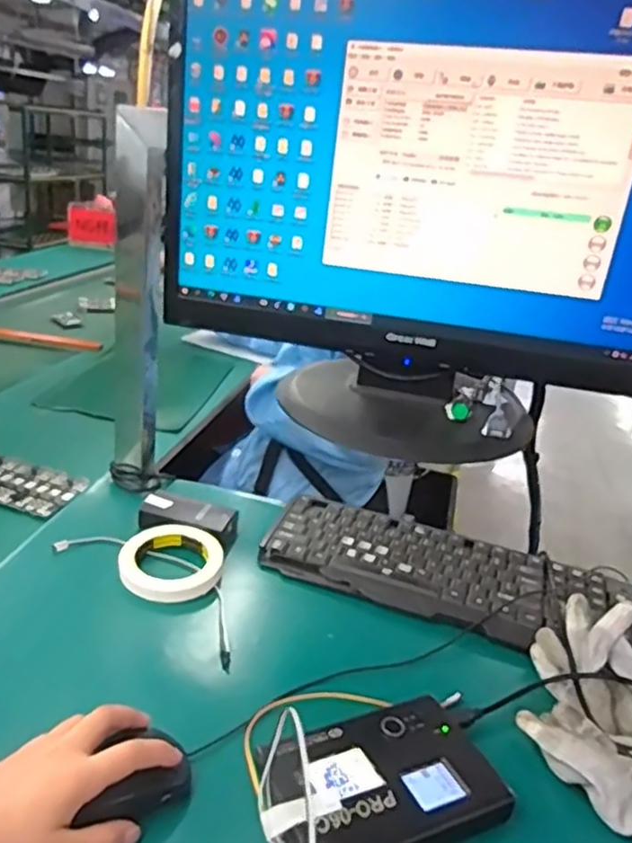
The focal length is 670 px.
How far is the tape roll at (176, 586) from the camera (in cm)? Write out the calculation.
Endpoints: (117, 564), (223, 564)
Physical size ~ 11.2 cm
Size in pixels = 223 - 117 = 106 px
Depth = focal length * physical size / size in pixels = 670 * 11.2 / 106 = 70.8 cm
